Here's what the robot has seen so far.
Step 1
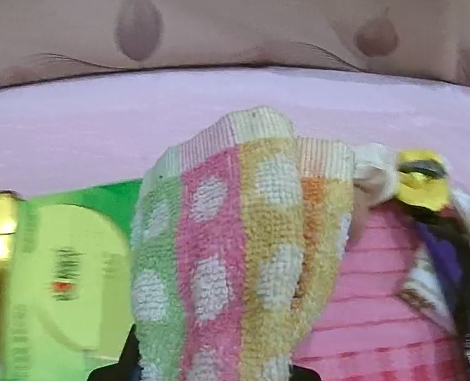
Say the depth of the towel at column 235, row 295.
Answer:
8.6 cm.
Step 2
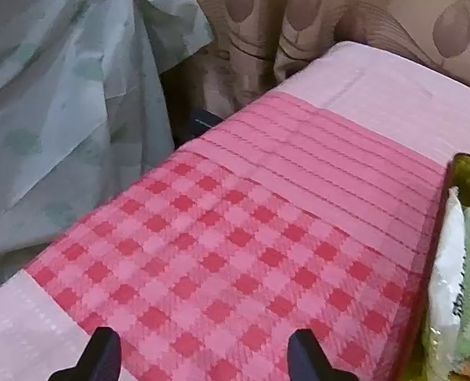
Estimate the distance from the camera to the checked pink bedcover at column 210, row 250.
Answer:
24.8 cm.
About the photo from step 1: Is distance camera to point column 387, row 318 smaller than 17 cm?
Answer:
No.
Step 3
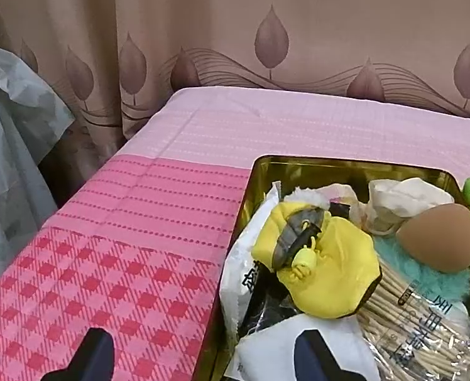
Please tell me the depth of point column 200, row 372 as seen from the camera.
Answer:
17.8 cm.
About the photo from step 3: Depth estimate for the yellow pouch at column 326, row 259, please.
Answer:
18.5 cm.
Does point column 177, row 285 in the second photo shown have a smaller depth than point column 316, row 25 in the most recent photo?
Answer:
Yes.
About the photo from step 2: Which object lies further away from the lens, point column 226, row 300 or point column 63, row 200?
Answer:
Point column 63, row 200.
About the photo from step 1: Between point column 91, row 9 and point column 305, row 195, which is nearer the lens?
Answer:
Point column 305, row 195.
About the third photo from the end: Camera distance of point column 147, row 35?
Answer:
40.5 cm.
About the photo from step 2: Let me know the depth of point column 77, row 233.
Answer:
25.6 cm.
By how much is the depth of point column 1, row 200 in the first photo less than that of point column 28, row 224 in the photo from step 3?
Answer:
51.1 cm.
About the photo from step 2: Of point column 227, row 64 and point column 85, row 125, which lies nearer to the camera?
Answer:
Point column 85, row 125.
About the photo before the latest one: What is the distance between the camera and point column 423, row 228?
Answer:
26.6 cm.
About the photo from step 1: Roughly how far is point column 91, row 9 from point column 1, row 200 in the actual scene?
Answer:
25.1 cm.
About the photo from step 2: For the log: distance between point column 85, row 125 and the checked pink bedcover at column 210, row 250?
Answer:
47.2 cm.
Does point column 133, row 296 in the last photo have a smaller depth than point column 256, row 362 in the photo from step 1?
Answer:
No.
